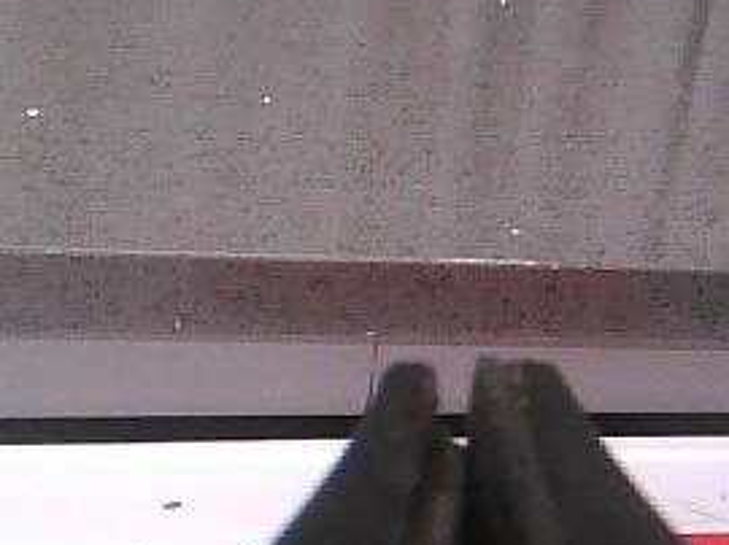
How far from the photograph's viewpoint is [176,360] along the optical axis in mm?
609

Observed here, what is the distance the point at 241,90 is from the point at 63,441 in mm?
244

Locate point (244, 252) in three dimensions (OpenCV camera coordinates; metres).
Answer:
(-0.052, -0.009, 0.584)

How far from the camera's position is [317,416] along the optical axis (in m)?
0.64

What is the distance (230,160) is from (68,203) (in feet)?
0.31

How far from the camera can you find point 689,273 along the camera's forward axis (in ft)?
2.00

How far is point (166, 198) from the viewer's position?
62.8 centimetres

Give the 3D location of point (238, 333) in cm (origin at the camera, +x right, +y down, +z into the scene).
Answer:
(-5.5, 2.7, 60.0)

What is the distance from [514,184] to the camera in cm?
68.0

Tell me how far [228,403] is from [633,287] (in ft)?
0.64

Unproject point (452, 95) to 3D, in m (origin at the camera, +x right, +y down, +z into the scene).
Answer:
(0.053, -0.107, 0.797)

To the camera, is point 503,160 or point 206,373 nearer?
point 206,373

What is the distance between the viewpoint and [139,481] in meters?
0.59

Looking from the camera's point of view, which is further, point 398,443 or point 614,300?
point 614,300

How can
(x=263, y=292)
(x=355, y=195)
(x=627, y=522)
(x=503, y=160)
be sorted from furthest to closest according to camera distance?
(x=503, y=160) > (x=355, y=195) > (x=263, y=292) > (x=627, y=522)

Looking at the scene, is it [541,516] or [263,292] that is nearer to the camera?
[541,516]

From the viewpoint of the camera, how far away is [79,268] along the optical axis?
22.66 inches

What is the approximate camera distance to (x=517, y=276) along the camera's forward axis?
1.973 ft

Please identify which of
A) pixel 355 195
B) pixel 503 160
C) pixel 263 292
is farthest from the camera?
pixel 503 160

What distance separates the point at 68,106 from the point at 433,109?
20.5cm

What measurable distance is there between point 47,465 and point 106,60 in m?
0.29

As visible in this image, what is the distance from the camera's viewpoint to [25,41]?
810 mm

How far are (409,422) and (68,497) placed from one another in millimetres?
491
